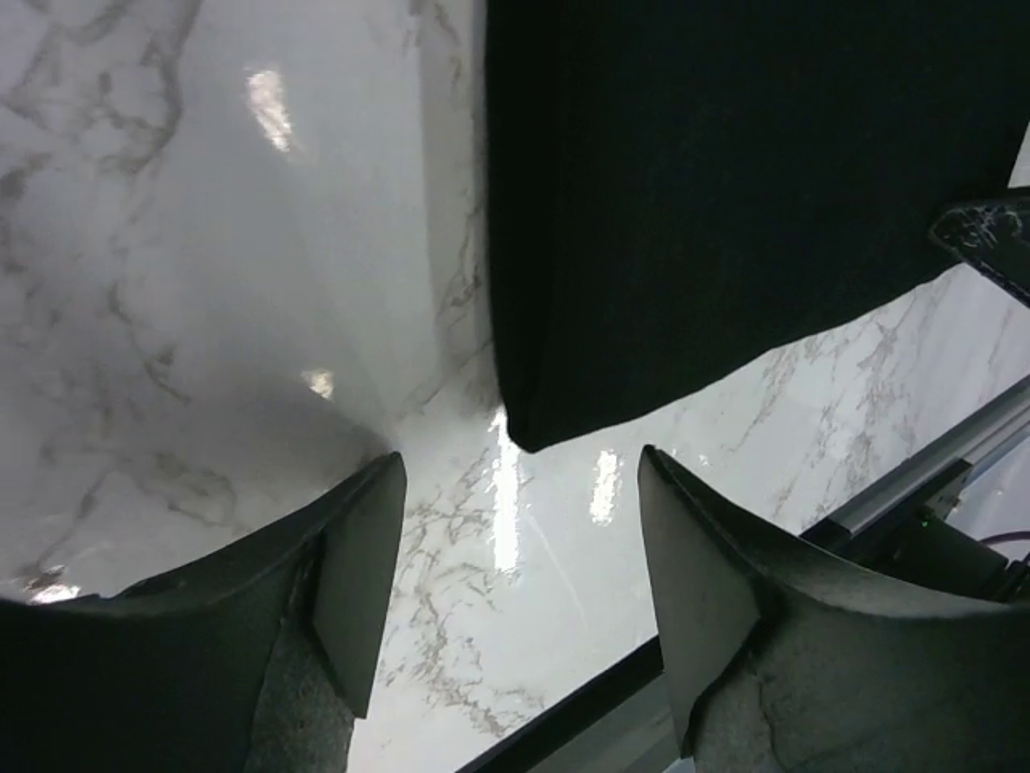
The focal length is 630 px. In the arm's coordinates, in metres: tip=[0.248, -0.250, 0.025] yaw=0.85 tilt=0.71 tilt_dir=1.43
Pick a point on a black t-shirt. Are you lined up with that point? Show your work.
Black t-shirt: at (725, 177)
Going straight down, the gripper lands at: (473, 431)
Gap right in the image ≈ 0.068 m
Gap up in the image ≈ 0.058 m
Image right, in the arm's axes = (cos(yaw), sin(yaw)) = (cos(0.85), sin(0.85)) = (0.660, 0.751)
Image up, in the arm's axes = (-sin(yaw), cos(yaw)) = (-0.751, 0.660)
Move = gap right · image right + gap up · image up = 0.068 · (0.660, 0.751) + 0.058 · (-0.751, 0.660) = (0.001, 0.089) m
New position = tip + move = (0.248, -0.250) + (0.001, 0.089) = (0.249, -0.161) m
Length of the move = √(0.001² + 0.089²) = 0.089 m
Lined up (within 0.02 m)? 0.089 ≥ 0.02, so no
